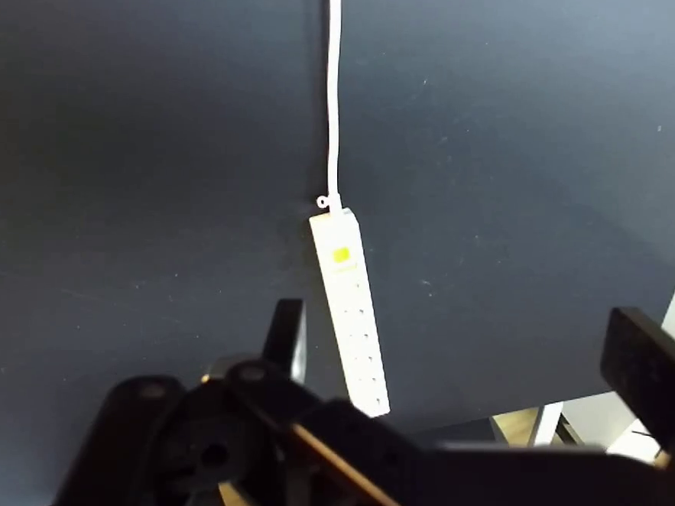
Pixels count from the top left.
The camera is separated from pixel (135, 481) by 8.5 cm.
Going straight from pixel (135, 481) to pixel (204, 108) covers 51.8 cm.
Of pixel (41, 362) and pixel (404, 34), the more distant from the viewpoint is pixel (41, 362).
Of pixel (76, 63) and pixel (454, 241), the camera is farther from pixel (454, 241).
